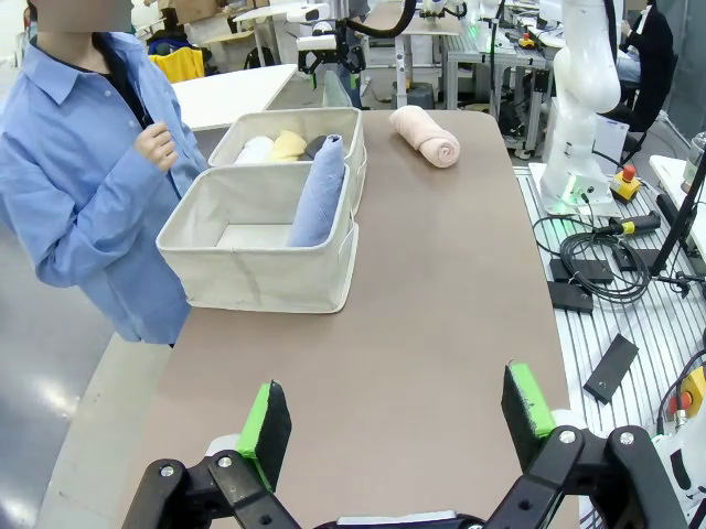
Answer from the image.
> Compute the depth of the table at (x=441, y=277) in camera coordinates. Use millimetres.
Around 647 millimetres.
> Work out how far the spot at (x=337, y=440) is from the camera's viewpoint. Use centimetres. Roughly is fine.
It's roughly 48 centimetres from the lens.
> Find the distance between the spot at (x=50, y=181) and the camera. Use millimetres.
Close to 503 millimetres.
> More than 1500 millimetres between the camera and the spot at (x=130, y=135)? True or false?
false
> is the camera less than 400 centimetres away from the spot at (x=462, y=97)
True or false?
true
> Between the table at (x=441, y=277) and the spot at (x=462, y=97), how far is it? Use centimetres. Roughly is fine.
Straight line: 273 centimetres.
